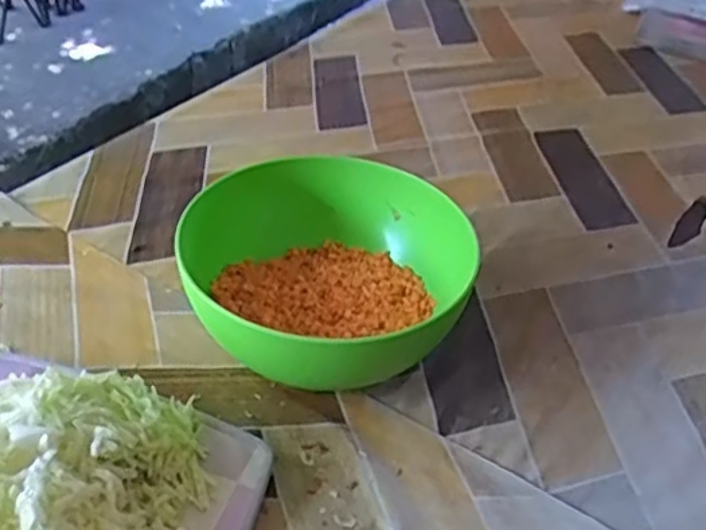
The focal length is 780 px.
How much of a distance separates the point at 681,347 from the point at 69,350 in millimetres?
424

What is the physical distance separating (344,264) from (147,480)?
0.213 metres

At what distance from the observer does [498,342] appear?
0.545 metres

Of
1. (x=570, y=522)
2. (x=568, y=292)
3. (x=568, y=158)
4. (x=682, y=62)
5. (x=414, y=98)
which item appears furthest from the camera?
(x=682, y=62)

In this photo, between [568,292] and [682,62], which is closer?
[568,292]

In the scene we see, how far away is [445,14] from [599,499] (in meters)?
0.701

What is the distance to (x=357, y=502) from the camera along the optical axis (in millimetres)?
440

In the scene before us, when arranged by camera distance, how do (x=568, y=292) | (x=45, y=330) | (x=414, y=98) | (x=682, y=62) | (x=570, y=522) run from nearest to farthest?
(x=570, y=522)
(x=45, y=330)
(x=568, y=292)
(x=414, y=98)
(x=682, y=62)

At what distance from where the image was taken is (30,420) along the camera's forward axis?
383 millimetres

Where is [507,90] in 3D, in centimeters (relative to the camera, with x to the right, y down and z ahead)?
(16.6, -18.7, 84.3)

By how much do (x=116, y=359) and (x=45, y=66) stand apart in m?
2.342

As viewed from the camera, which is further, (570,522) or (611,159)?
(611,159)

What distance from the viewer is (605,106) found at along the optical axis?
821 millimetres

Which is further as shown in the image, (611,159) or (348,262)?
(611,159)

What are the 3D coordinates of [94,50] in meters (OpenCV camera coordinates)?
(-0.911, -0.757, 2.710)

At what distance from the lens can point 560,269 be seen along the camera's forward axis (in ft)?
2.022

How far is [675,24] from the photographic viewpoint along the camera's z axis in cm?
91.0

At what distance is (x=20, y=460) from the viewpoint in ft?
1.220

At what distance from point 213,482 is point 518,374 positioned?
21.8cm

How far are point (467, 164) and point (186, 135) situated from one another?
0.880ft

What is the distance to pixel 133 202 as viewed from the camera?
25.19 inches

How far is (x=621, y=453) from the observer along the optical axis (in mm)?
478

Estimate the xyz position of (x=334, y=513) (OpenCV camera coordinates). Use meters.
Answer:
(-0.011, 0.138, 0.433)
